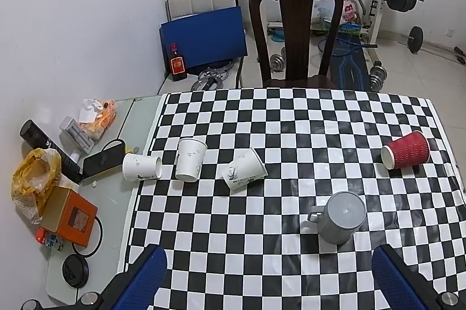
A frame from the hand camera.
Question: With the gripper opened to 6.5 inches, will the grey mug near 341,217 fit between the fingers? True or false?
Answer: true

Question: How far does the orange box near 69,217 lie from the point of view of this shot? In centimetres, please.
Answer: The camera is 45.0 centimetres from the orange box near 69,217.

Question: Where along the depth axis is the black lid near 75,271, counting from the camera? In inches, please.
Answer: The black lid near 75,271 sits about 17.8 inches away.

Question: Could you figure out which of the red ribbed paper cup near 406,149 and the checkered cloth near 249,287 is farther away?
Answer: It would be the red ribbed paper cup.

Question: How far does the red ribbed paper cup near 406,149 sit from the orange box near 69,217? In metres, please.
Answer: My estimate is 0.834 metres.

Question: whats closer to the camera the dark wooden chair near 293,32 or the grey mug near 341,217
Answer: The grey mug is in front.

